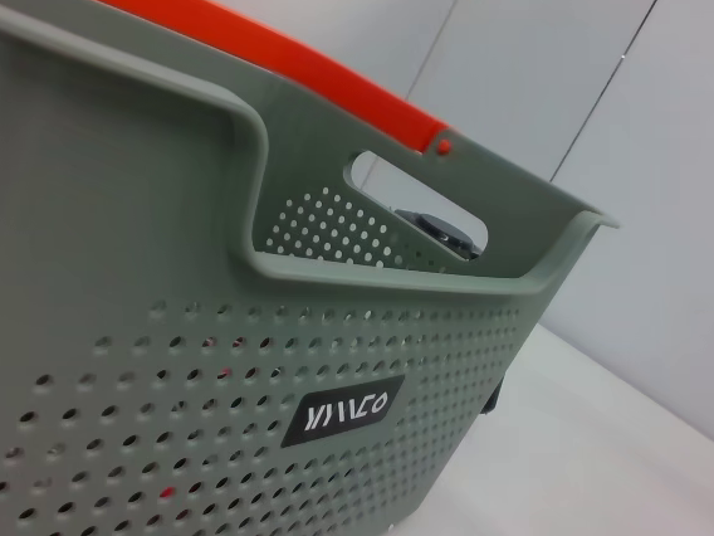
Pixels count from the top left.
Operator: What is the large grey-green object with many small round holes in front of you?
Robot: A plastic basket
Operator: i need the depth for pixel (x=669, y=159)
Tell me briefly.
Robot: The distance between the lens and pixel (x=669, y=159) is 87.8 cm.
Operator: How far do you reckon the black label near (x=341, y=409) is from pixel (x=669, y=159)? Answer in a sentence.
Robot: The distance of the black label near (x=341, y=409) from pixel (x=669, y=159) is about 73.6 cm.
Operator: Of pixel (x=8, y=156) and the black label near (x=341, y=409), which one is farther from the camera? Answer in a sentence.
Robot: Between the black label near (x=341, y=409) and pixel (x=8, y=156), the object deeper in the scene is the black label near (x=341, y=409).
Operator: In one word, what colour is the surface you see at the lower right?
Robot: White
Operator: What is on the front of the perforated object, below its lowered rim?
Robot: A black label with white lettering
